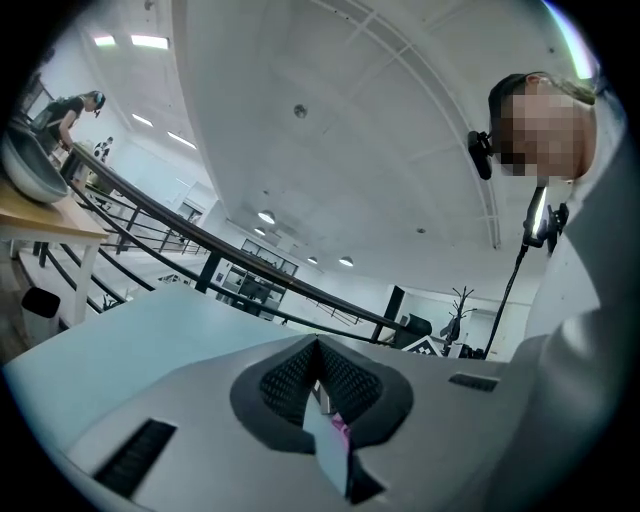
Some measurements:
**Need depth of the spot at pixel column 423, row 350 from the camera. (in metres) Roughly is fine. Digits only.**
0.2

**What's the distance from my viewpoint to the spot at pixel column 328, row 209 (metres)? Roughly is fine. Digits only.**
4.3

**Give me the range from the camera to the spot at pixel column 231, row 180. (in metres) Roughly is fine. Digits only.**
3.6

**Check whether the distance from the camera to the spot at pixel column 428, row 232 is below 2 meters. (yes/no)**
No

